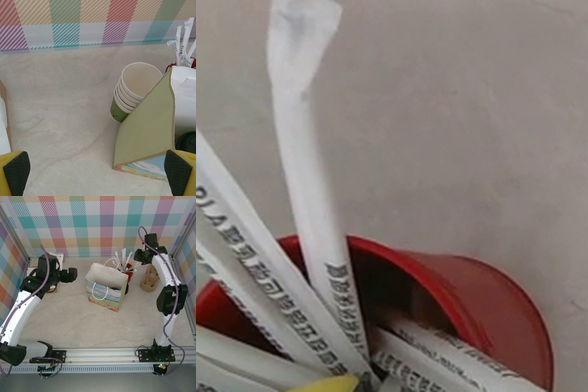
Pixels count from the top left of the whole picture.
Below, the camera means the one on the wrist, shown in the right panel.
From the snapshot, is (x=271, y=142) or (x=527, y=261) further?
(x=271, y=142)

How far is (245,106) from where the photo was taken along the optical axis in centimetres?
35.4

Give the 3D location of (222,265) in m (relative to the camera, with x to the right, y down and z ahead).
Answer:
(-0.044, 0.018, 0.197)

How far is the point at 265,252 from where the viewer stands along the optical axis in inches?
7.88

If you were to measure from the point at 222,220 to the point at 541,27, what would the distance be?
176mm

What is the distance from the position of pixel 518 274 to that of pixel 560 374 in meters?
0.043

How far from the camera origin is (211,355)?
21.3cm

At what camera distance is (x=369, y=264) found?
222 mm

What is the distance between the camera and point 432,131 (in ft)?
1.040

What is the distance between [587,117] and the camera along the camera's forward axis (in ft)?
0.960

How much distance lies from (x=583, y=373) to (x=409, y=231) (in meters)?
0.094

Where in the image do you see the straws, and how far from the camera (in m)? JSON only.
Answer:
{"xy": [314, 233], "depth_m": 0.190}

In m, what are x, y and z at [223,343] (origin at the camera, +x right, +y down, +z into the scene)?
(-0.047, 0.042, 0.215)

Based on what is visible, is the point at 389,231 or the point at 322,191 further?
the point at 389,231

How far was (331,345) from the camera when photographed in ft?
0.756

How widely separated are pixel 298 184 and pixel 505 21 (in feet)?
0.561

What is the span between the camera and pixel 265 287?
209 millimetres

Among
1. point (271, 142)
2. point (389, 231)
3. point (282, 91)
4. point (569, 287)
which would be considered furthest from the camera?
point (271, 142)
